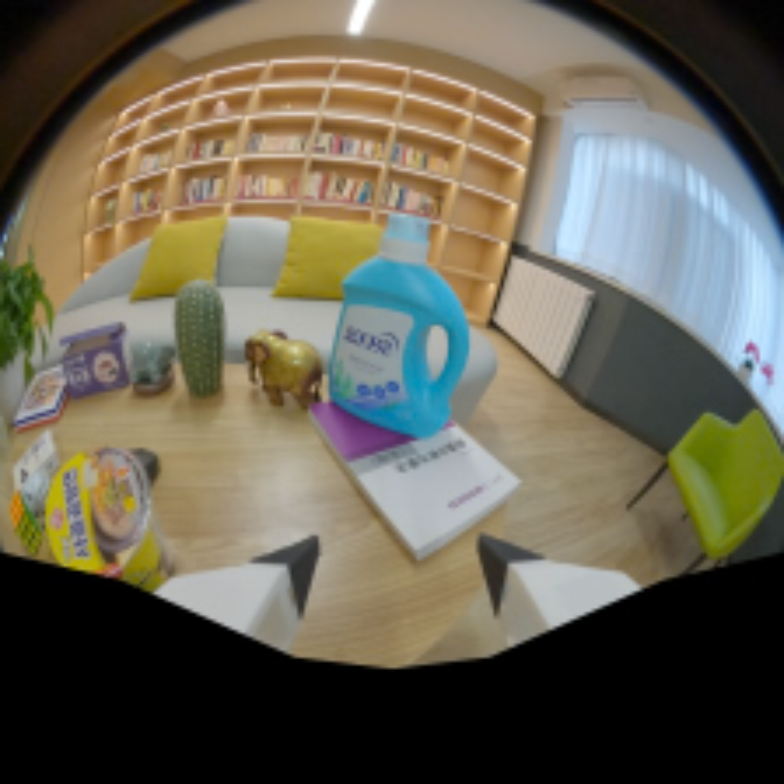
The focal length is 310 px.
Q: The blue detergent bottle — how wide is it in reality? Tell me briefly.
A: About 0.158 metres across.
